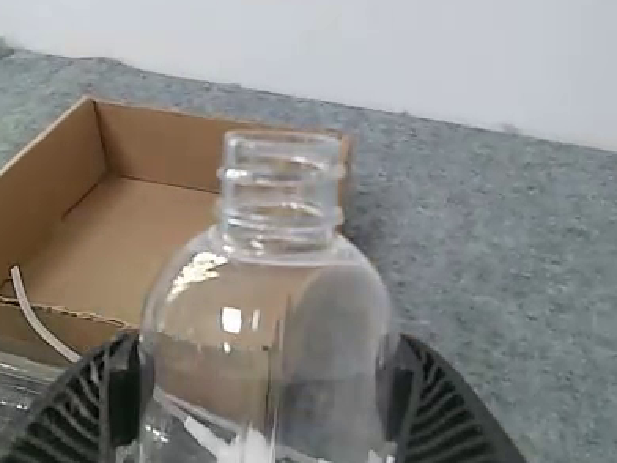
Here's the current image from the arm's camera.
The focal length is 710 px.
[request] What is the distance between point (57, 40) and the box at (117, 224), measured point to point, in centimetres? Format: JSON
[reply] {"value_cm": 24.0}
[request] Give me the depth of the box at (117, 224). Answer in centimetres. Format: JSON
[reply] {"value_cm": 38.0}
[request] Estimate the camera's range to point (131, 40). Answer in centimetres. Format: JSON
[reply] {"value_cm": 52.5}
[request] what is distance of point (342, 126) to the camera
Answer in centimetres. Format: JSON
[reply] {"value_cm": 47.3}
